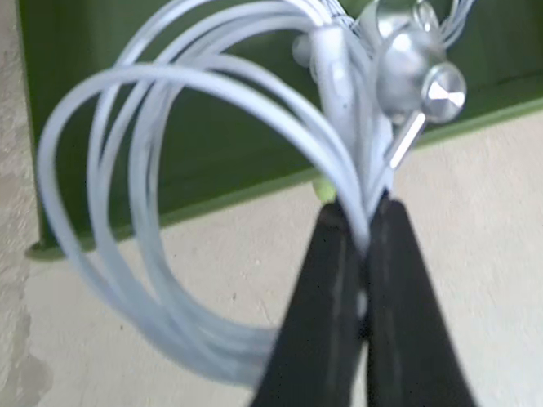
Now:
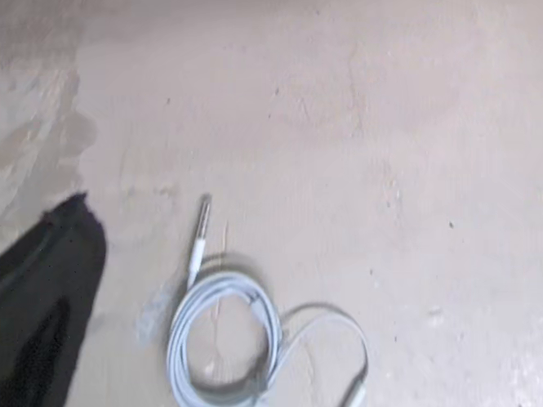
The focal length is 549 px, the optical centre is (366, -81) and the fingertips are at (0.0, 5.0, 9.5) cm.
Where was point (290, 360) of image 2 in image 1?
out of view
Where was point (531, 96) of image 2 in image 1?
[528, 251]
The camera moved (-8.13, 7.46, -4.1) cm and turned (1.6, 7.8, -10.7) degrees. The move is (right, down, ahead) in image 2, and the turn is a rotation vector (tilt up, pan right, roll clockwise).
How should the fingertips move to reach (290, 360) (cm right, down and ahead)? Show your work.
Same point in image 1: out of view, so can't triangulate
Depth by eye ≈ 24.8 cm
Right of the camera ≈ -3.4 cm
Down from the camera ≈ 18.7 cm
From the fingertips = (right, down, depth) − fingertips = (-3.4, 18.7, 24.8) − (0.0, 5.0, 9.5) = (-3.4, 13.7, 15.3) cm
Would closing now pinch that exact spot? no
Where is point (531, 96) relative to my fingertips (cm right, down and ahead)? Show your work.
Same point in image 1: (528, 251)
Lens distortion: small
Without the rotation = (528, 251) rotated by (-1.6, -7.8, 10.7) degrees = (387, 282)
Parallax in y = 282 − 96 = 186 px
Pixels from centre = 282 − (-81) = 363 px
Depth = (focal length × move down − pixels from centre × move ahead) ÷ parallax = (549 × 7.46 − 363 × (-4.1)) ÷ 186 = (4095.54 − (-1488.3)) ÷ 186 = 5583.84 ÷ 186 = 30.0 cm
Right of the camera ≈ 9.1 cm
Down from the camera ≈ 9.1 cm
From the fingertips = (right, down, depth) − fingertips = (9.1, 9.1, 30.0) − (0.0, 5.0, 9.5) = (9.1, 4.1, 20.5) cm
Would closing now pinch that exact spot? no
